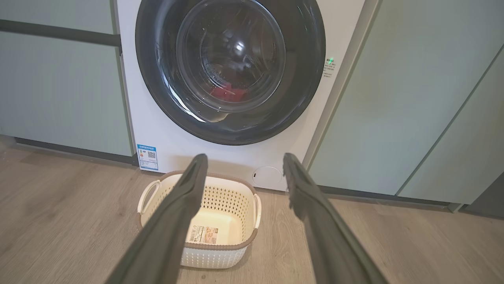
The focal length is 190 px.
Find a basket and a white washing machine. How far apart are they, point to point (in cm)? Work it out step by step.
Basket: at (226, 220), depth ≈ 64.6 cm
White washing machine: at (231, 61), depth ≈ 55.0 cm
Offset in the image plane ≈ 49.5 cm
Depth offset = 64.6 − 55.0 = 9.6 cm
Distance = √(offset in the image plane² + depth offset²) = √(49.5² + 9.6²) = 50.4 cm
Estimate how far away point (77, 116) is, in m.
0.64
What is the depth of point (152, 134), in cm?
65.9
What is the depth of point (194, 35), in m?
0.52
